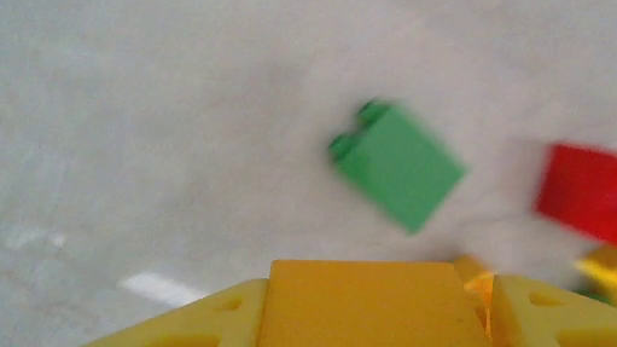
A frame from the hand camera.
Question: If the red block seen at (601, 194) rolls and bumps the green brick seen at (406, 172), does the green brick seen at (406, 172) get pushed left or right as the camera sees it? Answer in JSON.
Answer: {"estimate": "left"}

Question: If the red block seen at (601, 194) and the green brick seen at (406, 172) were packed into a tray keeping their left-to-right order from the photo, which end would the green brick seen at (406, 172) go in, left or right? Answer in JSON.
Answer: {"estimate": "left"}

Question: Suppose a depth sensor's output is colored so far things are bright and near things are dark. Which of the green brick seen at (406, 172) or the yellow brick seen at (364, 336) shows up darker? Answer in JSON.
Answer: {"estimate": "the yellow brick"}

Question: A scan reads the image's pixels row by row starting from the bottom. Which does it reach first, the green brick seen at (406, 172) or the yellow brick seen at (364, 336)? Answer in JSON.
Answer: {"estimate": "the yellow brick"}

Question: Would the camera flash's light be weaker by the time it reached the yellow brick seen at (364, 336) than at the green brick seen at (406, 172)? Answer in JSON.
Answer: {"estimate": "no"}

